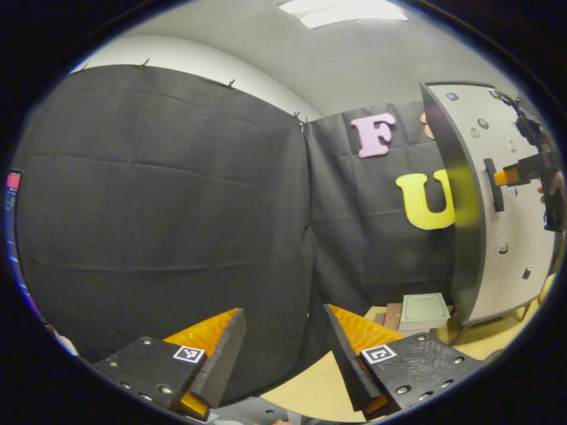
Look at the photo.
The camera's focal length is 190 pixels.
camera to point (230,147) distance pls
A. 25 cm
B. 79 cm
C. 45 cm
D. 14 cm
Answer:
B.
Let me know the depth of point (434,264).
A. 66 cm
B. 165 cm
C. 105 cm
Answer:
A.
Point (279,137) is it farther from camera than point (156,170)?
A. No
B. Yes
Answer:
B.
